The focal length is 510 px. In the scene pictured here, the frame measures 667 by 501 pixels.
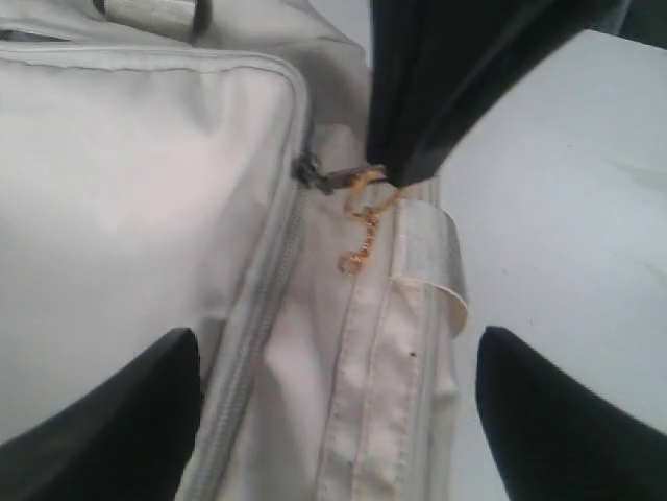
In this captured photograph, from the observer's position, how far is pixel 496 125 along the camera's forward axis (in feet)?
1.544

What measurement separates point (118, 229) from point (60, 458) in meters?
0.187

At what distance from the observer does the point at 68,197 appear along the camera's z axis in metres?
0.243

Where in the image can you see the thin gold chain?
(369, 224)

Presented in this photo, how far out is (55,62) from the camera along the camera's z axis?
238mm

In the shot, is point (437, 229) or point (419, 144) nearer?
point (419, 144)

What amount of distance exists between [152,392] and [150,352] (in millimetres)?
12

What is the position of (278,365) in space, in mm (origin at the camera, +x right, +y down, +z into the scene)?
(-19, 49, 182)

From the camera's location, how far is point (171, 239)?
23.4 cm

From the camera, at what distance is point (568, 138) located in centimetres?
46.8

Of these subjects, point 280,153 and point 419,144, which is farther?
point 280,153

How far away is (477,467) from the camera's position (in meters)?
0.301

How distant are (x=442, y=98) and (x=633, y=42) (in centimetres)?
59.0

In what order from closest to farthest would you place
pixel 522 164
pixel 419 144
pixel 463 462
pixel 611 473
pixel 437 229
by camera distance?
pixel 611 473
pixel 419 144
pixel 437 229
pixel 463 462
pixel 522 164

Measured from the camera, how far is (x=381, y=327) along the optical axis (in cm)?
18.7

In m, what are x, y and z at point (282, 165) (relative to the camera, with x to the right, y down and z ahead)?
(-0.021, -0.027, 0.219)

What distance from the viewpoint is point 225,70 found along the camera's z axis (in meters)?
0.235

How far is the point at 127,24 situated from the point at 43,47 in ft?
0.128
